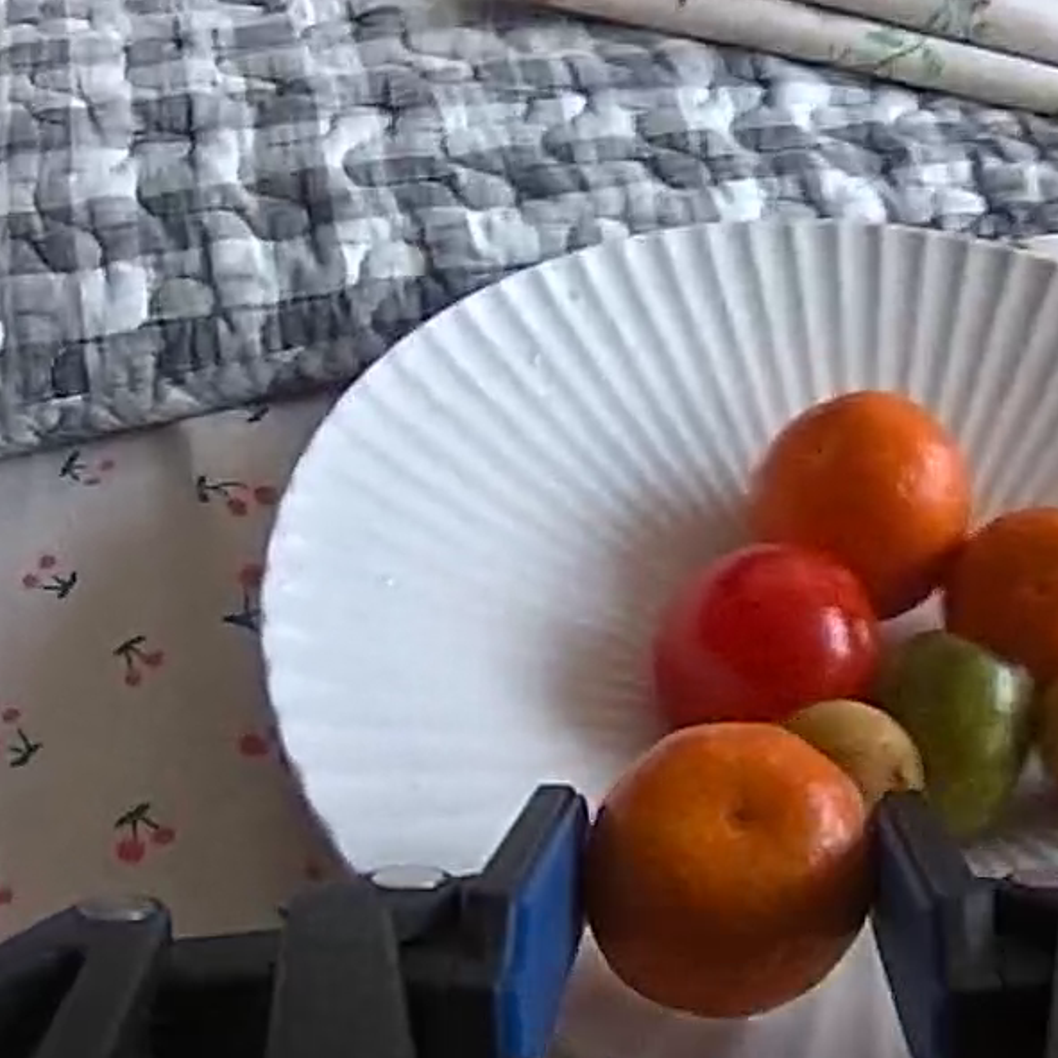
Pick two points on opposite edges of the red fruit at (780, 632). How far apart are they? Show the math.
Physical span ≈ 3.7 cm
Endpoints: (656, 641), (877, 625)
Span in the image = √((877 − 656)² + (641 − 625)²) = 222 px
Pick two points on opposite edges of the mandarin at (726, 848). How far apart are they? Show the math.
Physical span ≈ 3.3 cm
Endpoints: (720, 1020), (732, 723)
Span in the image = √((732 − 720)² + (1020 − 723)²) = 297 px
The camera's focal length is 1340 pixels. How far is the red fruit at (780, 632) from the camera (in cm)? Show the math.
Distance = focal length × physical span ÷ span in the image = 1340 × 3.7 ÷ 222 = 22.3 cm
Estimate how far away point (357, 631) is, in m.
0.207
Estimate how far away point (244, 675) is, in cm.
23.3
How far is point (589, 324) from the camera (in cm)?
27.7
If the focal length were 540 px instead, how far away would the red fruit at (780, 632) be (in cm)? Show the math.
Distance = focal length × physical span ÷ span in the image = 540 × 3.7 ÷ 222 = 9.0 cm
